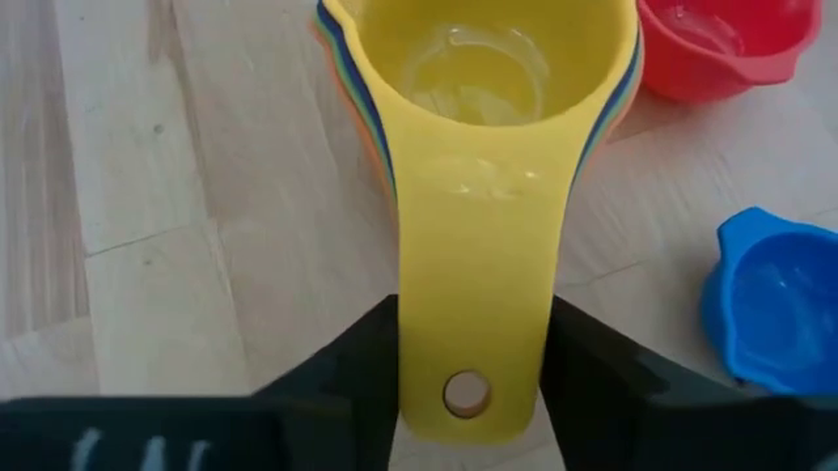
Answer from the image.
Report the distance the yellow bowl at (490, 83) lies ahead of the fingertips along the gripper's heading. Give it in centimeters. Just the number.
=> 2.5
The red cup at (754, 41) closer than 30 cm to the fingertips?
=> Yes.
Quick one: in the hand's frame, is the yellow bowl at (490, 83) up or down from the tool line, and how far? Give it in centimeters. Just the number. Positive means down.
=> -5.5
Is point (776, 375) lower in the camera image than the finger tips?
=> Yes.
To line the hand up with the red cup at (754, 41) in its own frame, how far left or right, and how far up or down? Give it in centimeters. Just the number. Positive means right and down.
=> (10.7, -6.8)
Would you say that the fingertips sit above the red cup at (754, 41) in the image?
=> No.
